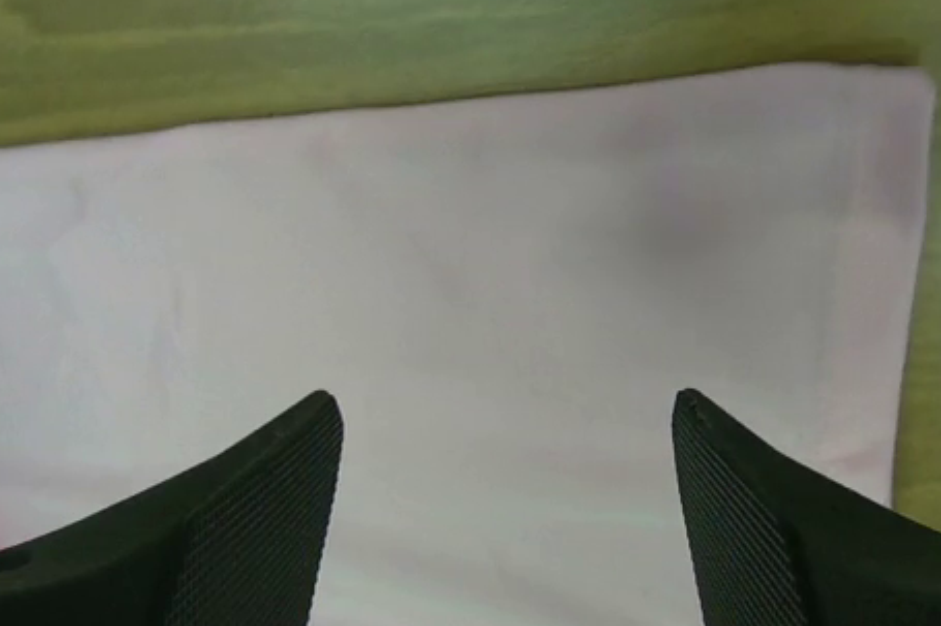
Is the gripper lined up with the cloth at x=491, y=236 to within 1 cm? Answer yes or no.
no
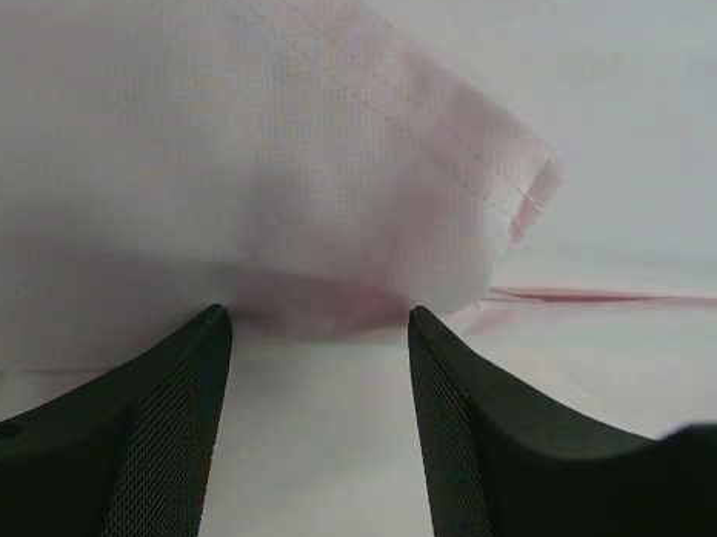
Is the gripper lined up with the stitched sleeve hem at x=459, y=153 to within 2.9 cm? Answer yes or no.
no
